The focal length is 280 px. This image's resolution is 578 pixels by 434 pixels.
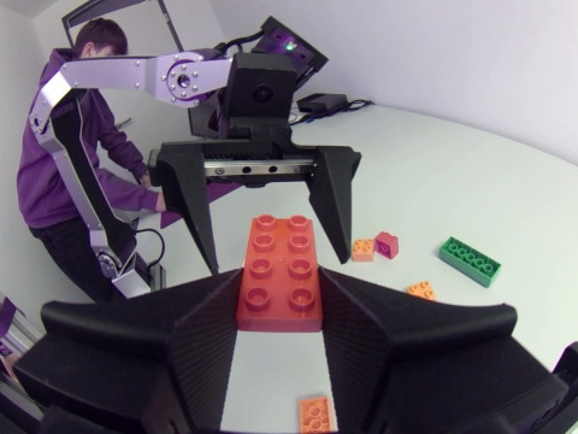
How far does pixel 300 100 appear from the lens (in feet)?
3.876

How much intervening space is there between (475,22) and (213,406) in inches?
30.88

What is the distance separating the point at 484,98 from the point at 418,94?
258 millimetres

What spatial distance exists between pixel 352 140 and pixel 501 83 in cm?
47.5

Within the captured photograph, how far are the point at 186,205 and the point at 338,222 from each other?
91 mm

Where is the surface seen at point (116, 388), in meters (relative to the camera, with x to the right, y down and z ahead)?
(-0.026, 0.027, 0.030)

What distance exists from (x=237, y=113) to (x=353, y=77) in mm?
1020

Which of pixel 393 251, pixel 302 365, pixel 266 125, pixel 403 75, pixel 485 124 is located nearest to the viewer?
pixel 266 125

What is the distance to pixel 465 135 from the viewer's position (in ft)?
1.961

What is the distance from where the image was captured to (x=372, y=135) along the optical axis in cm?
77.1

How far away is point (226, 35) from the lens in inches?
81.59

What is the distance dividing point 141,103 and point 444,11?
2.313m

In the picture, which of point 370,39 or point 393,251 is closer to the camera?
point 393,251

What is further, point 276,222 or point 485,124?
point 485,124

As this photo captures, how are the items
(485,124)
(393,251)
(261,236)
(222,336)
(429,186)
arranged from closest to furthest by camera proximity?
1. (222,336)
2. (261,236)
3. (393,251)
4. (429,186)
5. (485,124)

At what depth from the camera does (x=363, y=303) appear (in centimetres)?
6.3

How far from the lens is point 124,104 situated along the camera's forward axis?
6.216ft

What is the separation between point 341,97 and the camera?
1.043m

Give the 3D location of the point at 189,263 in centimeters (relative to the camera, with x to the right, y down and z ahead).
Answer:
(-21.4, 10.2, 56.2)

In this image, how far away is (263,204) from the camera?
655 millimetres

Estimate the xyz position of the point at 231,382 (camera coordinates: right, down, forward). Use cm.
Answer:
(-7.4, 22.1, 31.2)

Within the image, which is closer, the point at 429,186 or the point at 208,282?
the point at 208,282

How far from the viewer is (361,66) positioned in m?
0.926
